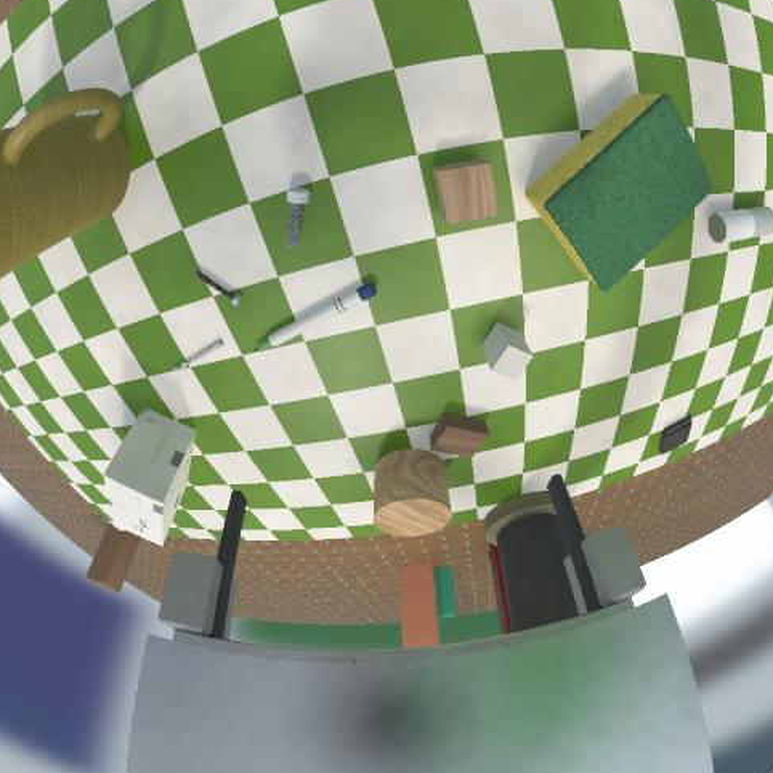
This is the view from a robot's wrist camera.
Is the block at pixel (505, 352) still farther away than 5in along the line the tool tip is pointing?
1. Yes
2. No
2.
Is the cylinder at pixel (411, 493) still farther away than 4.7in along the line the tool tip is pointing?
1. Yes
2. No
2.
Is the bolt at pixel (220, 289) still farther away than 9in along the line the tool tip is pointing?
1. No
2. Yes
1.
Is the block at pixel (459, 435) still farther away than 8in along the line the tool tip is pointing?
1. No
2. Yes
1.
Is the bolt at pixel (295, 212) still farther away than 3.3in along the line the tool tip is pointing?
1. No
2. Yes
2.
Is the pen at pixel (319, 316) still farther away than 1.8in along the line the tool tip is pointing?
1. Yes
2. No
1.
